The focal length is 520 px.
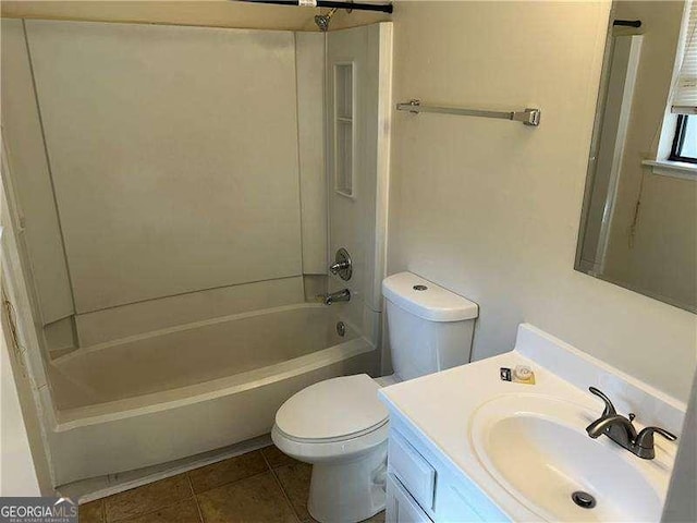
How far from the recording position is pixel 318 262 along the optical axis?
2.93 m

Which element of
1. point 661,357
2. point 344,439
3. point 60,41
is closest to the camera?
point 661,357

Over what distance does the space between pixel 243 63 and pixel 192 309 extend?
4.18ft

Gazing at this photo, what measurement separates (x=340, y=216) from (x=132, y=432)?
1.35 meters

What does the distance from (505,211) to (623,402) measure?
0.61m

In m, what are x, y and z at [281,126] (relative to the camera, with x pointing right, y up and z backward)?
(-0.34, 0.69, -2.65)

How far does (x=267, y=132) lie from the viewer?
263cm

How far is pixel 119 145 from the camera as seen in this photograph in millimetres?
2352

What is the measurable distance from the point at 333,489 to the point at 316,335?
1076 millimetres

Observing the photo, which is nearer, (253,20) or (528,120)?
(528,120)

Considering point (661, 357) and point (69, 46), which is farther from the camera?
point (69, 46)

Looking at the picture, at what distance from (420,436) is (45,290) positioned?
1.94m

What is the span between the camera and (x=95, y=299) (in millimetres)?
2482

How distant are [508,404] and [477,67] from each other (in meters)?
1.01

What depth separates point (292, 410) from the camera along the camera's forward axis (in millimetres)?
1853

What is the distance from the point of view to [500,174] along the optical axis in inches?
61.8

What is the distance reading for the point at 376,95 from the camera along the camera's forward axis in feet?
6.78

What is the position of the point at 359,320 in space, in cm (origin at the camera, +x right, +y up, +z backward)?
(6, -29, -253)

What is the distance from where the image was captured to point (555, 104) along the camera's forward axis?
136 centimetres

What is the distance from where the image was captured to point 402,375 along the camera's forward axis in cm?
199

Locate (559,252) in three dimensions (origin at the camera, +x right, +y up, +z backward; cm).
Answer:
(58, 3, -141)

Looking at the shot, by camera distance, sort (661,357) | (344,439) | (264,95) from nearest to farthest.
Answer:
(661,357), (344,439), (264,95)
